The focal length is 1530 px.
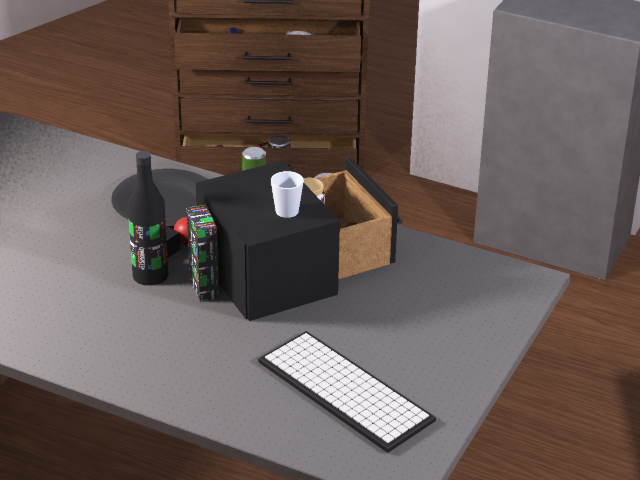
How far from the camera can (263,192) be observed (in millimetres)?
3204

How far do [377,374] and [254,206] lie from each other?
0.44 meters

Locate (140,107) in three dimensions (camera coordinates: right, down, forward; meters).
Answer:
(-0.646, -0.477, 5.523)

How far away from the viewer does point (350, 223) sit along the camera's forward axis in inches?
131.55

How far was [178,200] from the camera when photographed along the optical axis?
3.51m

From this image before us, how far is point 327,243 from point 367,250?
0.439 ft

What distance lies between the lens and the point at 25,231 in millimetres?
3404

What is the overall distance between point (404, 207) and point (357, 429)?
219.9 centimetres

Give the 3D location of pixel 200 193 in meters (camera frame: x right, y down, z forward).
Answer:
(-0.250, -0.097, 3.208)

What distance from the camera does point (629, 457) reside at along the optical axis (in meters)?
4.04

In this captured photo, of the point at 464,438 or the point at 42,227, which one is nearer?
the point at 464,438

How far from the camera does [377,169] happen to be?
5.20 metres

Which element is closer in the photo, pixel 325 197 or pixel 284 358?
pixel 284 358

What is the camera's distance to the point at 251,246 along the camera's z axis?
9.991 feet

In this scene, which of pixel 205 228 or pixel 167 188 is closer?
pixel 205 228

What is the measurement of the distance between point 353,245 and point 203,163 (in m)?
1.92

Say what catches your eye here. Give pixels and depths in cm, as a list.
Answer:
- box [203, 252]: 313.2 cm
- bottle [147, 227]: 316.0 cm

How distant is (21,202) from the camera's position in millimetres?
3499
